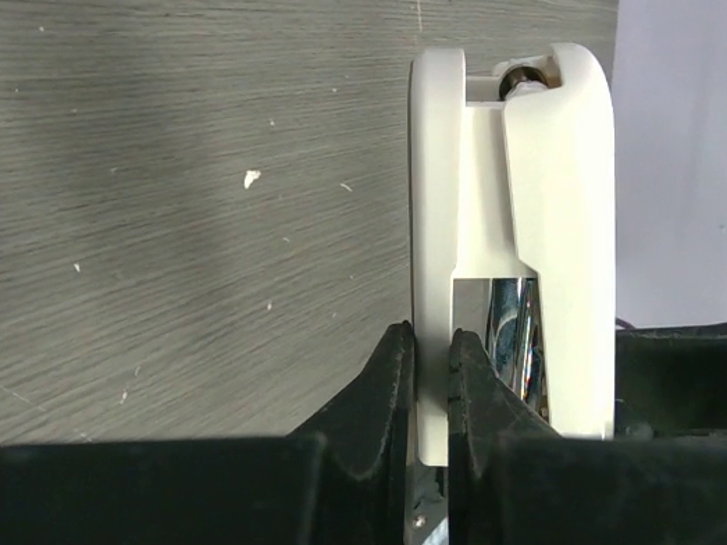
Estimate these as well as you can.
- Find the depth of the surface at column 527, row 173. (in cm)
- about 11.3 centimetres
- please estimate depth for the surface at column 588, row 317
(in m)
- about 0.121 metres
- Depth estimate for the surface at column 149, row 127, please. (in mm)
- about 235 millimetres
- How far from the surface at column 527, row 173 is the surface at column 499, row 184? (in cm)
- about 0.7 centimetres
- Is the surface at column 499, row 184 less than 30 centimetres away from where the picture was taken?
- yes
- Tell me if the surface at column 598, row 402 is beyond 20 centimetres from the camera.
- no
